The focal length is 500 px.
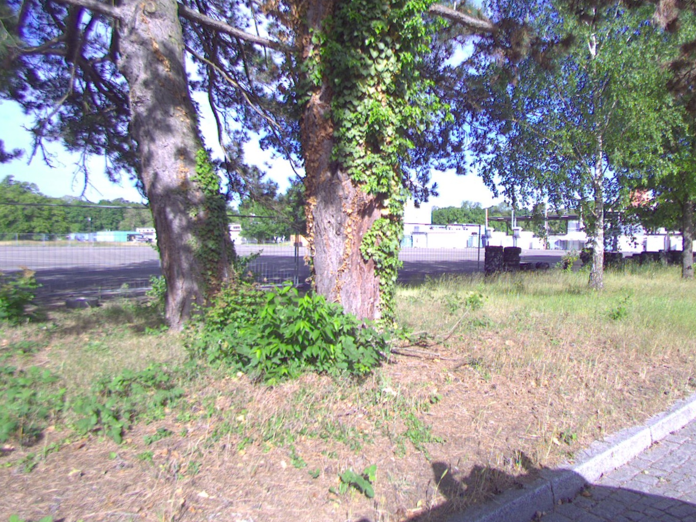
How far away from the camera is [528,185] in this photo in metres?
13.2

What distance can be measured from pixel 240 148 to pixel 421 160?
437 centimetres

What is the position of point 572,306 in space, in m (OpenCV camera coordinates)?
(3.84, 0.75, 8.31)

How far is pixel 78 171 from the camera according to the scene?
37.7 feet

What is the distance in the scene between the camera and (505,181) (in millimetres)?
12259

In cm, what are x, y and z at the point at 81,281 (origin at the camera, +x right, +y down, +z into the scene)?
(-809, 59, 1603)

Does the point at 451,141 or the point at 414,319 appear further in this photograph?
the point at 451,141

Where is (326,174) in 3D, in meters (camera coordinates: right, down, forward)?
(-0.20, -0.79, 4.75)

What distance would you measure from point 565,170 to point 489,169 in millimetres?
1875

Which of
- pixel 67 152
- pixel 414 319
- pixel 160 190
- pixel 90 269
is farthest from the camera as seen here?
pixel 90 269

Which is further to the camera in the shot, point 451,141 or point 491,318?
point 451,141

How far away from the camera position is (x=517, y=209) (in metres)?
13.6

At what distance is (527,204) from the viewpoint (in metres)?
13.5

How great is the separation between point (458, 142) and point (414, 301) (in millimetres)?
3959

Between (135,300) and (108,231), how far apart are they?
3469 mm

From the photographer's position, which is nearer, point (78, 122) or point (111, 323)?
point (111, 323)

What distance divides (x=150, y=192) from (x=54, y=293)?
8435 millimetres

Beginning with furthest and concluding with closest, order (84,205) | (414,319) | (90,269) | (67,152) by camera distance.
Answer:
(90,269)
(67,152)
(84,205)
(414,319)

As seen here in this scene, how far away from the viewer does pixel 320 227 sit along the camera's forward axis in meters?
4.72

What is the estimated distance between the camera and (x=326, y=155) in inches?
188

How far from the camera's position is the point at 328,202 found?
4.65 meters

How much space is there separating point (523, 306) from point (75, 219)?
365 inches

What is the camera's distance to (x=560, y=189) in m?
12.9
